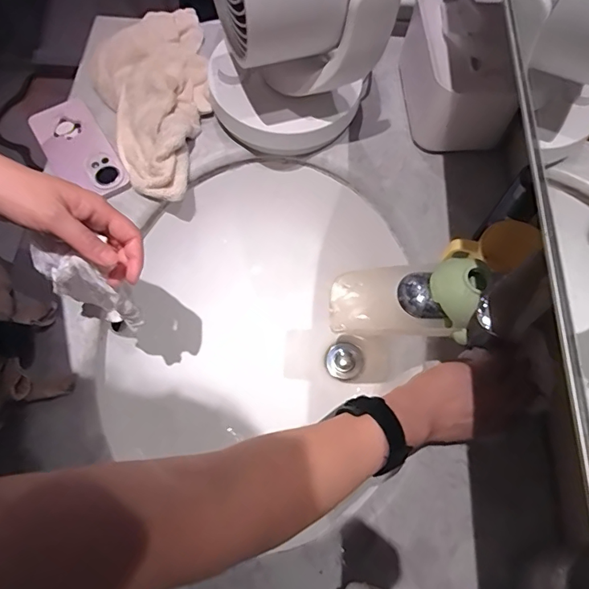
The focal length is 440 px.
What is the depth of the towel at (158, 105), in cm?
59.8
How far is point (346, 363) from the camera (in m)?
0.642
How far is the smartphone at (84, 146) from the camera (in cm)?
57.2
